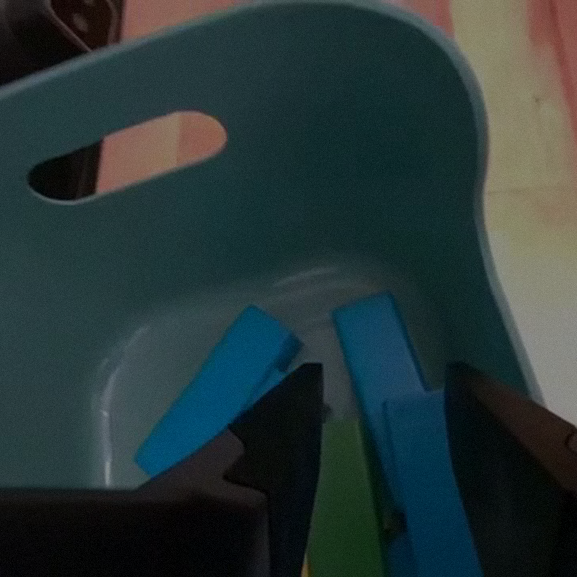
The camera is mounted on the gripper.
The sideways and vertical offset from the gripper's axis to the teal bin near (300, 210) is 22 mm left and 18 mm up.
